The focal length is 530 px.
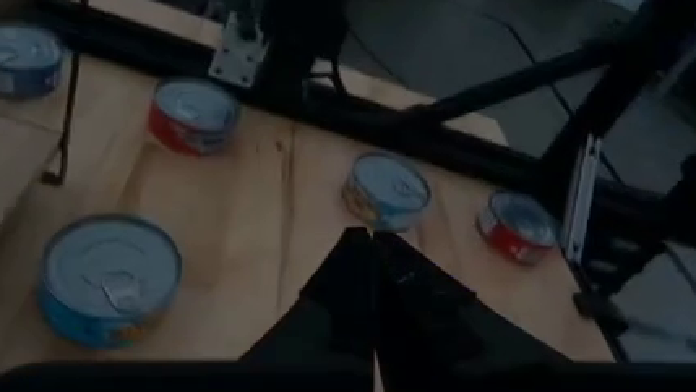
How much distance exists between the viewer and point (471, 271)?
0.53 meters

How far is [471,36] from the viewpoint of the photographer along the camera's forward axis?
3928mm

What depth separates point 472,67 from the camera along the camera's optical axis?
346.6 cm

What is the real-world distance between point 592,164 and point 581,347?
0.779 ft

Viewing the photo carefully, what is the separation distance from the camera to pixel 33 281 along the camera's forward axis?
33.8cm

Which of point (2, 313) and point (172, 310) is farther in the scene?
point (172, 310)

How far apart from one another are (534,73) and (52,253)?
1.696 feet

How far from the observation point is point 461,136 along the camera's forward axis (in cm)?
70.4

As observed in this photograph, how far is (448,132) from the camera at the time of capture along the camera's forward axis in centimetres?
70.0

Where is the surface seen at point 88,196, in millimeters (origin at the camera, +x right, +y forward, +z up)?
(-205, 408, -1)

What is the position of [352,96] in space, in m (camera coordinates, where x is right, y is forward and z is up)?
(0.006, 0.664, 0.127)

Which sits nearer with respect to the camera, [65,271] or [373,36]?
[65,271]

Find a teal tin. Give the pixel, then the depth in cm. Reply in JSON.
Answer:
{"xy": [109, 281], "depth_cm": 32.5}

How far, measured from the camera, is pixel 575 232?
2.046 ft

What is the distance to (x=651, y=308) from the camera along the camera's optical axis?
7.484ft

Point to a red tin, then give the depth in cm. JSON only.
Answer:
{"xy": [195, 115], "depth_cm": 48.6}

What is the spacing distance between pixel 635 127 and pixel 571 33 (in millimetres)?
1228

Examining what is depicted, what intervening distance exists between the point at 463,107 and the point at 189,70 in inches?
12.49

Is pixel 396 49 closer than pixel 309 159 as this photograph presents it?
No
